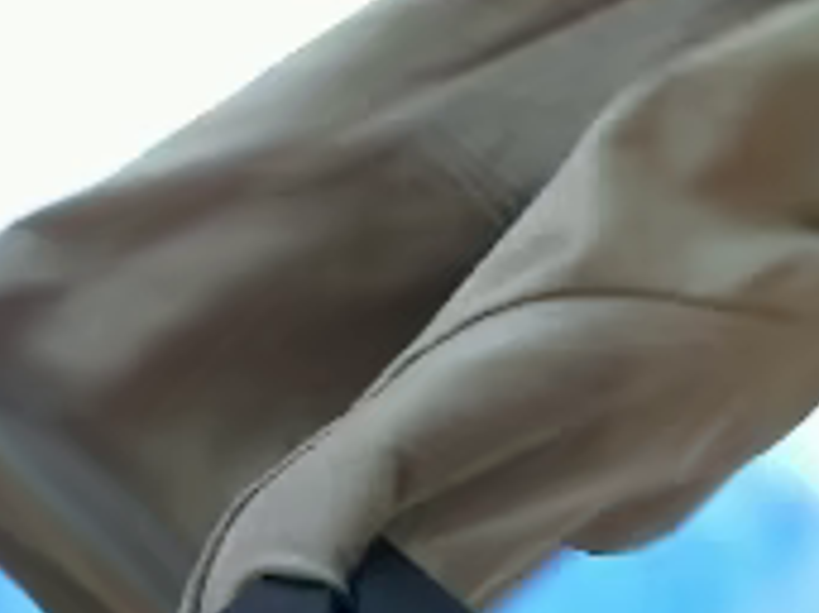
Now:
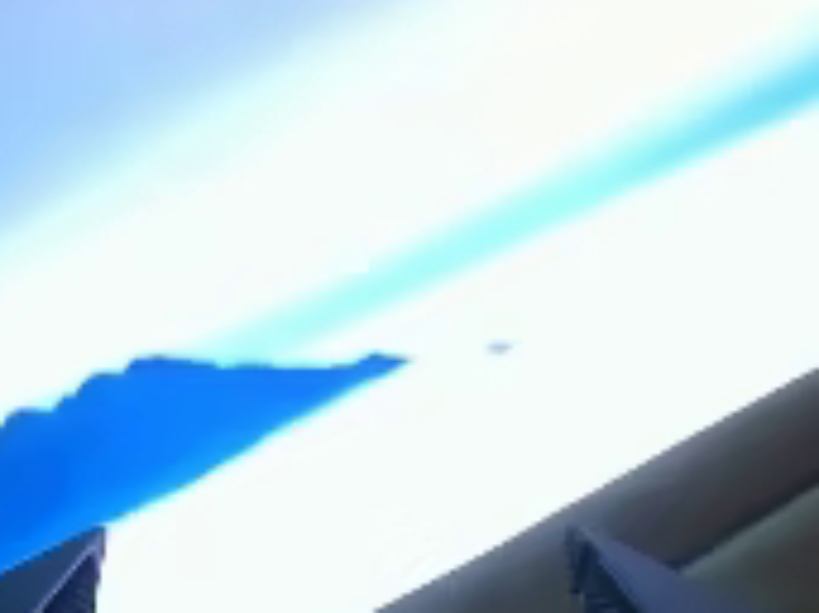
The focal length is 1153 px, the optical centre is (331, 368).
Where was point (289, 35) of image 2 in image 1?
out of view
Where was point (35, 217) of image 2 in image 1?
out of view
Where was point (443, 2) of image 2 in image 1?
out of view
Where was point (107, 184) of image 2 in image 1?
out of view
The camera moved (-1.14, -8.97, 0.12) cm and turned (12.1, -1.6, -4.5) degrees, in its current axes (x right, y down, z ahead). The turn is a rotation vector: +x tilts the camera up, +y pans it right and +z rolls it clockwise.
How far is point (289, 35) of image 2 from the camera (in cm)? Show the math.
Match in image 1: out of view, so can't triangulate
Depth ≈ 38.0 cm
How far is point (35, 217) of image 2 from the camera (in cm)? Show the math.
Match in image 1: out of view, so can't triangulate
Depth ≈ 38.8 cm
